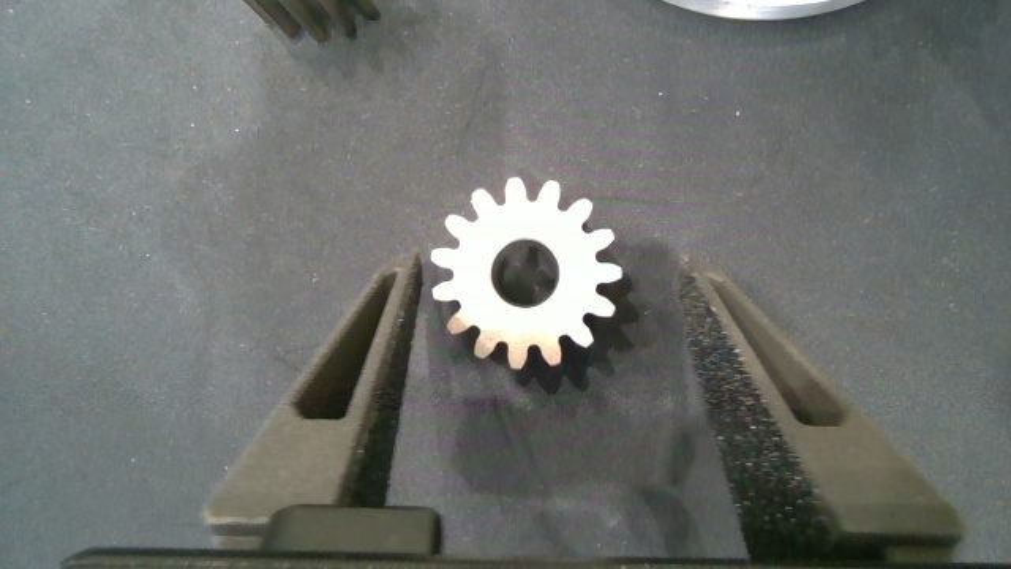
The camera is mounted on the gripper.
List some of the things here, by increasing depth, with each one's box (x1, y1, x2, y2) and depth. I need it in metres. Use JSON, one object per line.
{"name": "dark ridged part", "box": [679, 275, 831, 561], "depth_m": 0.075}
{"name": "silver metal gear", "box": [431, 177, 622, 370], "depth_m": 0.113}

